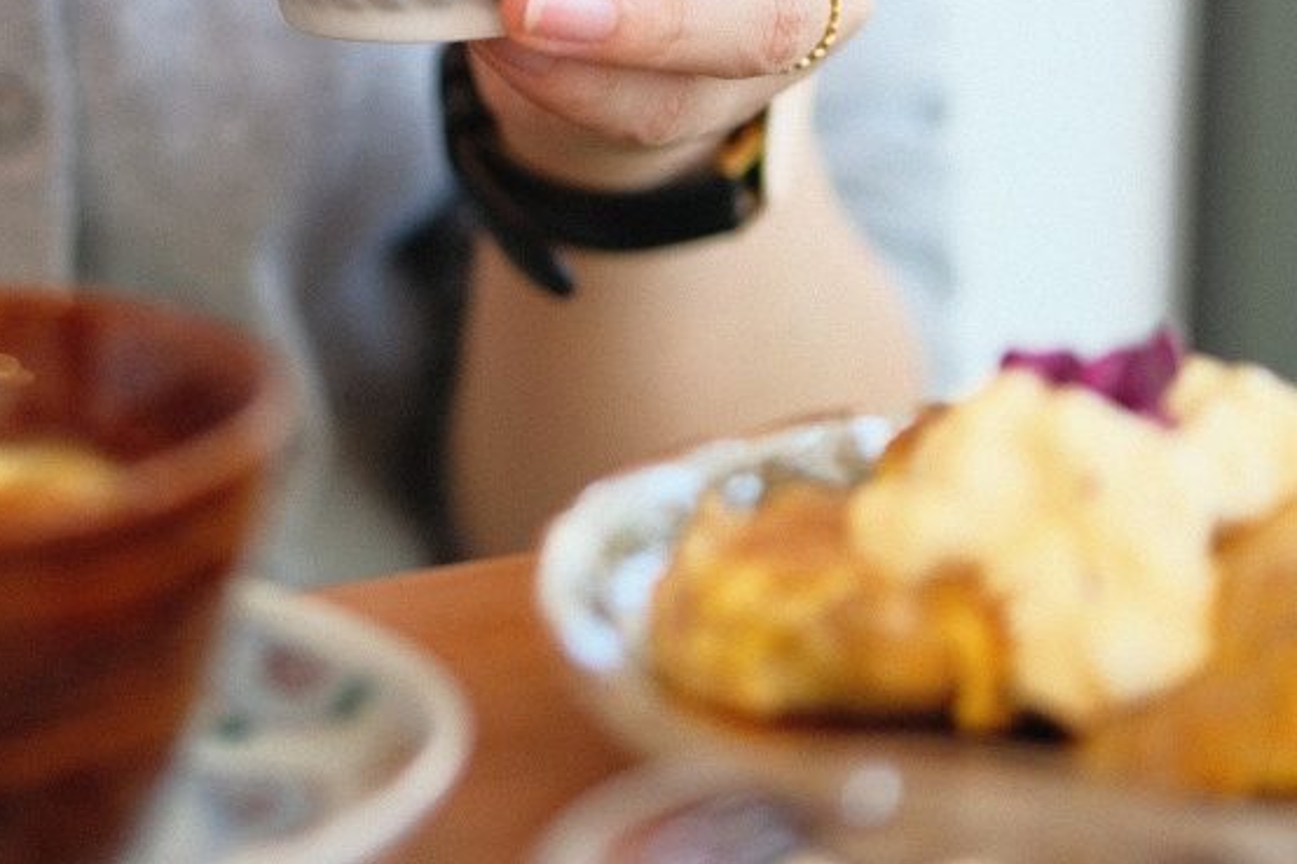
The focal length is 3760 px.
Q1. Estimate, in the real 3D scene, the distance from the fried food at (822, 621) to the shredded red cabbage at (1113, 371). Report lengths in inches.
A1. 3.0

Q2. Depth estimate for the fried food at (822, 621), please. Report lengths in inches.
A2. 19.8

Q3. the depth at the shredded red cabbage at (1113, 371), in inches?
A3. 21.7

